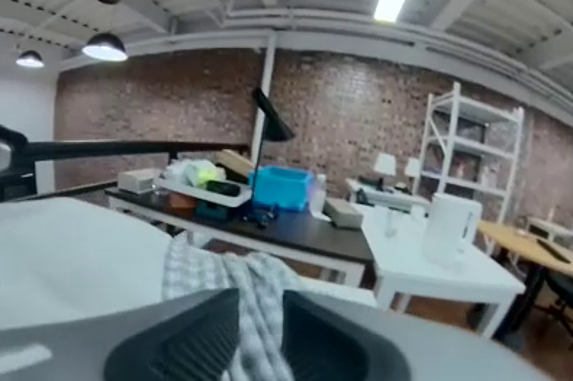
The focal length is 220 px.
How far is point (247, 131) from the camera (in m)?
3.04
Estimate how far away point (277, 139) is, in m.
0.87
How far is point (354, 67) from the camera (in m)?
2.49
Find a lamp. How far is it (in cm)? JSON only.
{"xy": [105, 47], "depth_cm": 187.9}
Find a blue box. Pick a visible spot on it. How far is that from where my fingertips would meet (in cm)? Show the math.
Where the fingertips would meet: pixel (244, 288), depth: about 10.7 cm
Blue box: pixel (279, 186), depth: about 106.4 cm
Forward = object depth - fingertip depth = 106.4 - 10.7 = 95.7 cm
Right of the fingertips: about 11.2 cm
Down from the fingertips: about -5.3 cm
Straight-line distance = sqrt(forward^2 + right^2 + down^2) = sqrt(95.7^2 + 11.2^2 + (-5.3)^2) = 96.5 cm
